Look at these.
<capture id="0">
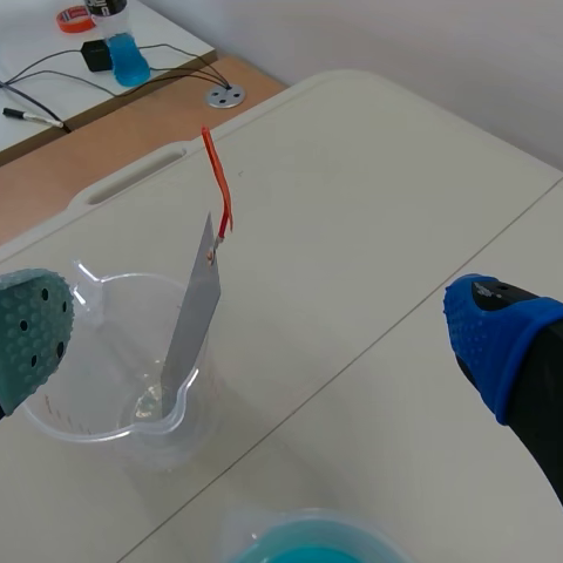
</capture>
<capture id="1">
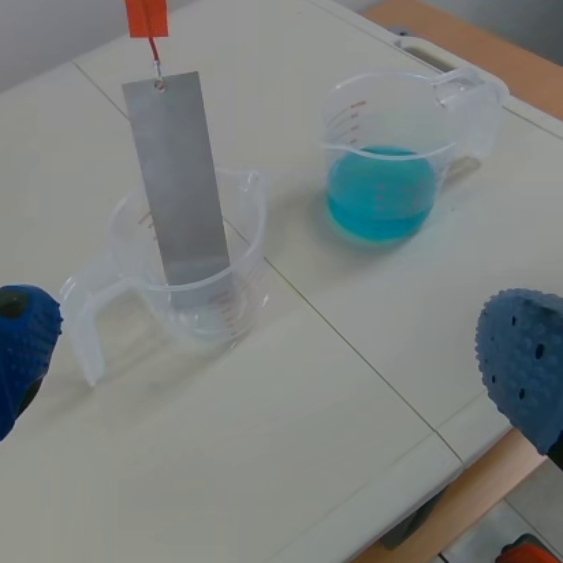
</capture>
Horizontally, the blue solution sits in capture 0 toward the left.
